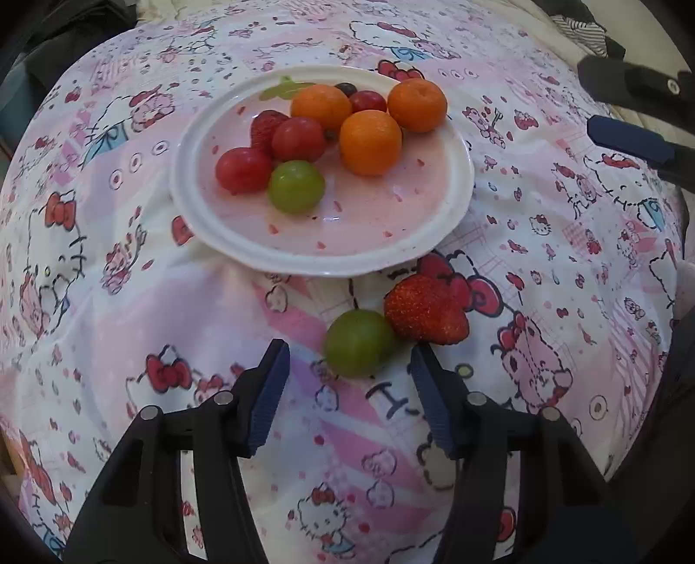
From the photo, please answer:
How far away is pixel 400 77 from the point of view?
0.641ft

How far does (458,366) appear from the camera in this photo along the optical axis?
11.7cm

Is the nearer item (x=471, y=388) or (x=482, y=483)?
(x=482, y=483)

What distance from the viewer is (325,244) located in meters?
0.141

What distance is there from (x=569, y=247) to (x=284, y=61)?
300 millimetres

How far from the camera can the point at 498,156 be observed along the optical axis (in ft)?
0.559

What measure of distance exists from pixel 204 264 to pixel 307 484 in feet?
0.386

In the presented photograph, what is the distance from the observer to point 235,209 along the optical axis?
0.473 feet

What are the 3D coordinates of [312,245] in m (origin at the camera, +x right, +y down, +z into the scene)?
(-0.019, -0.018, 0.140)

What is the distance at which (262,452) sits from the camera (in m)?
0.099

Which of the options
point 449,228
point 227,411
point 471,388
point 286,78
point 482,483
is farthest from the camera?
point 286,78

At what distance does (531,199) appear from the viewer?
0.530ft

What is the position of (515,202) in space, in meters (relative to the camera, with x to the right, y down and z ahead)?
(0.122, -0.056, 0.163)

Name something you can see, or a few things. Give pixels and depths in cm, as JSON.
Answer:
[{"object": "white plate", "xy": [300, 259], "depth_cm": 12.0}, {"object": "loose green grape", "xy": [360, 342], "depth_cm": 10.9}, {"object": "loose strawberry", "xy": [428, 309], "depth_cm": 11.1}]

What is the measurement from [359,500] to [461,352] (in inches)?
3.33

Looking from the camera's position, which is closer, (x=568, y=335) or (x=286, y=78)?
(x=568, y=335)

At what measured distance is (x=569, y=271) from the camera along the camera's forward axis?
5.66 inches

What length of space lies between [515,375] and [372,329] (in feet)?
0.268
